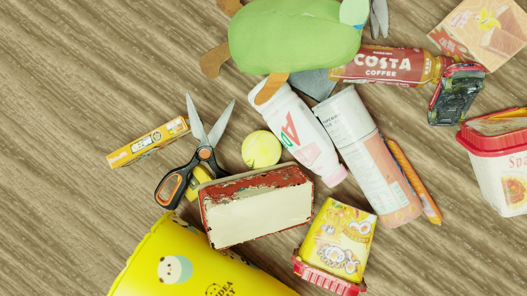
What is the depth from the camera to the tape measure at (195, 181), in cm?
66.0
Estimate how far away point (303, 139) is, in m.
0.56
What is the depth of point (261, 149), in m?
0.58
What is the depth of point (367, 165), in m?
0.54
